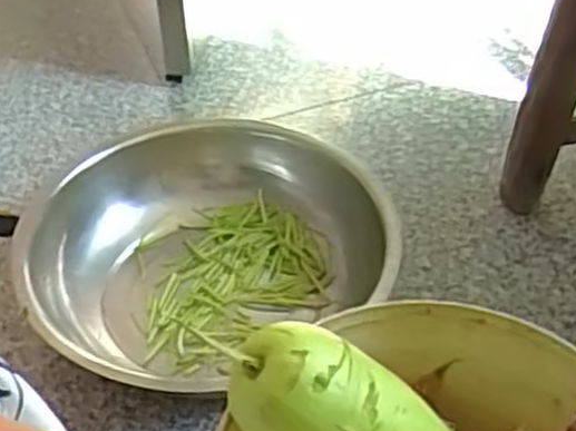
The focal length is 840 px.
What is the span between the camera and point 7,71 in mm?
1234

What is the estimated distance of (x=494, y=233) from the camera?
0.98 meters

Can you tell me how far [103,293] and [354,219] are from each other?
27.9cm

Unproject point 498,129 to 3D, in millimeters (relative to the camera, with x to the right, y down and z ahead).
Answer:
(283, -116, 1134)

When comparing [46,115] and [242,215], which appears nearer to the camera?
[242,215]

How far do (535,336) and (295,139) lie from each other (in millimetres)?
488

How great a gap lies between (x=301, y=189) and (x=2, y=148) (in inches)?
16.93

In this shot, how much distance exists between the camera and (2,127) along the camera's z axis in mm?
1123

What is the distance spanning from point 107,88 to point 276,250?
1.357 feet

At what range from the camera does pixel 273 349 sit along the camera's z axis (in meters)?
0.45

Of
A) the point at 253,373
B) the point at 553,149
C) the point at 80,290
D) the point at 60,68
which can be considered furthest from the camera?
the point at 60,68

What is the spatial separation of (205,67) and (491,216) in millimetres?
490

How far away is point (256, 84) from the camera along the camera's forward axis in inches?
48.10

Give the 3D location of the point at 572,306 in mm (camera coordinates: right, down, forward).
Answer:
(299, 96, 897)

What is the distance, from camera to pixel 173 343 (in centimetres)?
84.6

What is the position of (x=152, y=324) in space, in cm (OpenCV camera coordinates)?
(-14.1, 11.3, 86.9)

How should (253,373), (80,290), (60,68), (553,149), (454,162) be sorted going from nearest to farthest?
1. (253,373)
2. (80,290)
3. (553,149)
4. (454,162)
5. (60,68)

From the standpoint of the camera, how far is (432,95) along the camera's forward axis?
47.25 inches

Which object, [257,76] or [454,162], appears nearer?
[454,162]

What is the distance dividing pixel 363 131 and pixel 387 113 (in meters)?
0.05

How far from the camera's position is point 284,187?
0.94 m

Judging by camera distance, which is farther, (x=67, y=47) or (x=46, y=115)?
(x=67, y=47)

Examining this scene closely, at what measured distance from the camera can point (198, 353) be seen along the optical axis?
2.748 ft
